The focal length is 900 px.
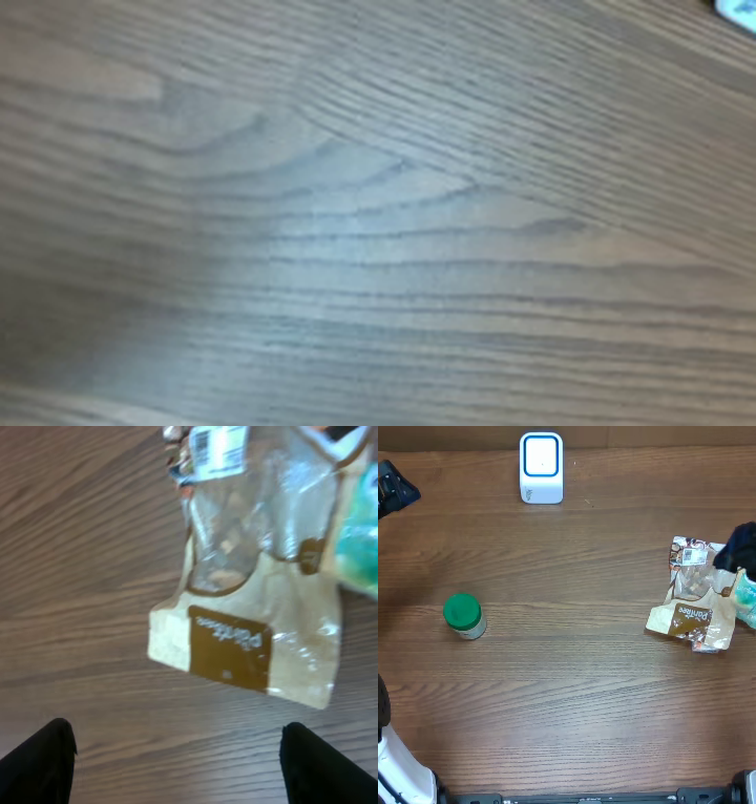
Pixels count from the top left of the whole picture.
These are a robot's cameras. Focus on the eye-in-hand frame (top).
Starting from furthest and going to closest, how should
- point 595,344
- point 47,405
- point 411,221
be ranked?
1. point 595,344
2. point 411,221
3. point 47,405

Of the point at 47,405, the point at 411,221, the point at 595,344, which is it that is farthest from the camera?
the point at 595,344

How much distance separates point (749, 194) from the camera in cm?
42.0

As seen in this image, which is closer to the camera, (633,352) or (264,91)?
(264,91)

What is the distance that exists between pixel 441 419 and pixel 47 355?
0.521 feet

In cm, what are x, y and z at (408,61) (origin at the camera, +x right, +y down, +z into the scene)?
(1.3, -6.1, 37.3)

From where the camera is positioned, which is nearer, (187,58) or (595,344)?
(187,58)

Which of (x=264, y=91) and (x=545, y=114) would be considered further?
(x=545, y=114)

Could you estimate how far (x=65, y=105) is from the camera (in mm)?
338

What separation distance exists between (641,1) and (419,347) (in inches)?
7.26

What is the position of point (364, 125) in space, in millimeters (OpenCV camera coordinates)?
(-5, -35, 368)

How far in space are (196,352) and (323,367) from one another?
5.1 centimetres

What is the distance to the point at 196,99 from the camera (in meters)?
0.350

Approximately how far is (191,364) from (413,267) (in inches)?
3.85

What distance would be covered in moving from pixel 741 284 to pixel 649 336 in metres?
0.056

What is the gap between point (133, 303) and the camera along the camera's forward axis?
1.130 ft

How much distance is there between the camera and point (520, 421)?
1.278 ft

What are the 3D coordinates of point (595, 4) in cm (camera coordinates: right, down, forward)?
(9.6, -9.2, 39.5)

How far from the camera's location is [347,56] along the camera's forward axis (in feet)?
1.200

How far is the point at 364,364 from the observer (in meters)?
0.369

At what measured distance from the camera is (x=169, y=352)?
34.8 centimetres

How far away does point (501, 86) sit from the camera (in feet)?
1.259

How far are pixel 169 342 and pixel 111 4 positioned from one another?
12.7 centimetres
